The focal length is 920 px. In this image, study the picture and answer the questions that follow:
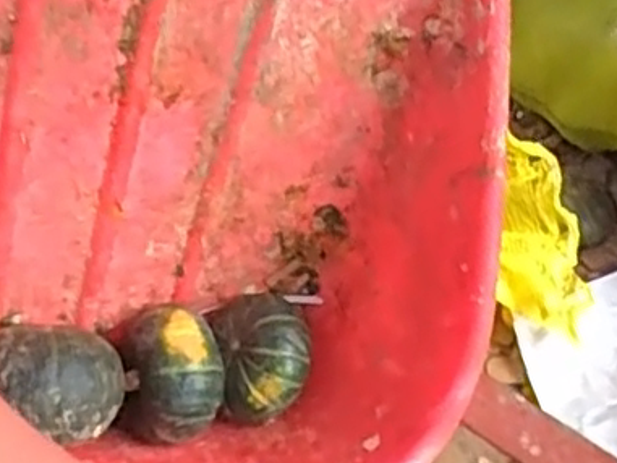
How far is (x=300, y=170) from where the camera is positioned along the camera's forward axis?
711 mm

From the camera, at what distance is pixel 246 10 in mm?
602

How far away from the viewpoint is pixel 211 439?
731 millimetres

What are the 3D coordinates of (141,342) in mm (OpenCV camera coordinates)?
(-128, 85, 707)

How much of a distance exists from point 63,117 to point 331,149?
20.0 cm

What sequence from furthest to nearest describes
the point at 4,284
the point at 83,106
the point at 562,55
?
1. the point at 562,55
2. the point at 4,284
3. the point at 83,106

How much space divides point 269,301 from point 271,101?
0.181m

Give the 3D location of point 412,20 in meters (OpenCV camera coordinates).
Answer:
(0.071, -0.145, 0.634)

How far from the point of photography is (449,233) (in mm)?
645

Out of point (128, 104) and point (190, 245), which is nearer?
point (128, 104)

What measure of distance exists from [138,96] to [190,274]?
7.03 inches

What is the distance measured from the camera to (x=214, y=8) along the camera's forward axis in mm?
597

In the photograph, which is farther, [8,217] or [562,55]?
[562,55]

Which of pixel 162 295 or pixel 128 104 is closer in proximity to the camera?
pixel 128 104

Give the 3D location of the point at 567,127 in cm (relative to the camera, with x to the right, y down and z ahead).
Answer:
(29.6, -12.0, 106.2)

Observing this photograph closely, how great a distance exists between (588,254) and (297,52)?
0.501 m

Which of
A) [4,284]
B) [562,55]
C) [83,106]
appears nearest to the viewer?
[83,106]

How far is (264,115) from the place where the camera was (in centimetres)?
66.3

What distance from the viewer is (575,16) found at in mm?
971

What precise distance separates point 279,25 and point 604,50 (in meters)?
0.471

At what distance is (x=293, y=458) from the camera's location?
69.5 centimetres

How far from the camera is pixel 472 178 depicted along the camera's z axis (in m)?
0.620

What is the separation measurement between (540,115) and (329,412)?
0.549 m
